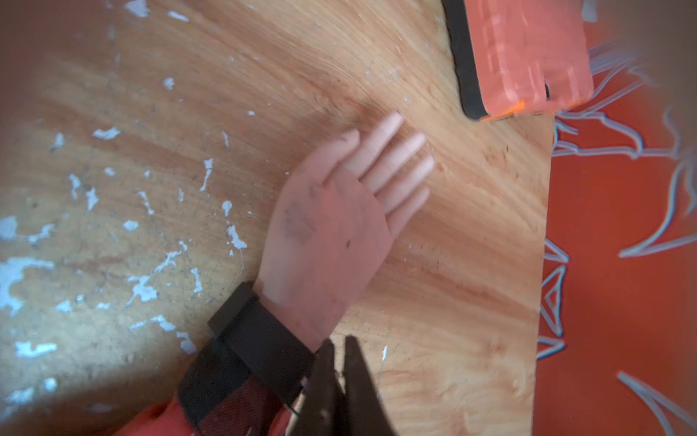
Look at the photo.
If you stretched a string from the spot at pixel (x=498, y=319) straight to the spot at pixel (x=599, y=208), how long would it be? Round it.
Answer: 11 inches
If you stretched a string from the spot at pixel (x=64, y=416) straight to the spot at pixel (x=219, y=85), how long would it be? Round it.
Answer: 8 inches
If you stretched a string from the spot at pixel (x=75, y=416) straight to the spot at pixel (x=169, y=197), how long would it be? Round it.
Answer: 4 inches
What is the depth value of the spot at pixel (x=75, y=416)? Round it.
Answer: 5 inches
